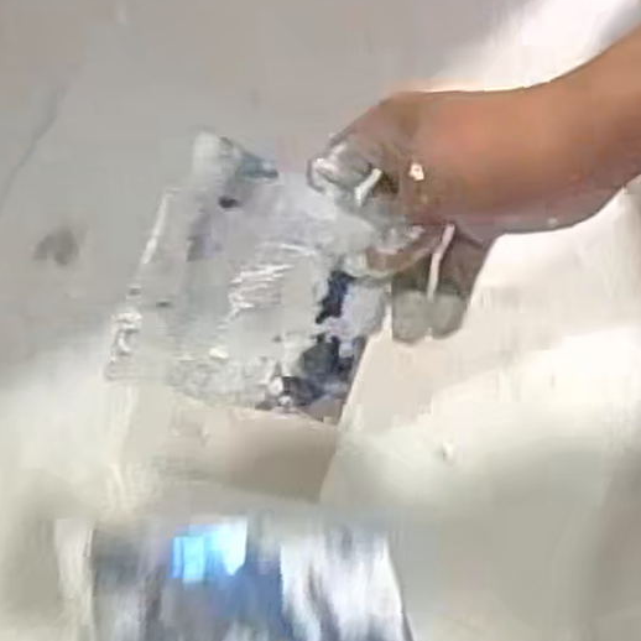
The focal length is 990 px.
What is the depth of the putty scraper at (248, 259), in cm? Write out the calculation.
Opposite edges: (301, 173), (213, 403)
Actual size ≈ 10.1 cm
Size in the image = √((301 - 213)² + (403 - 173)²) = 246 px
Distance = focal length × actual size / size in the image = 990 × 10.1 / 246 = 40.6 cm
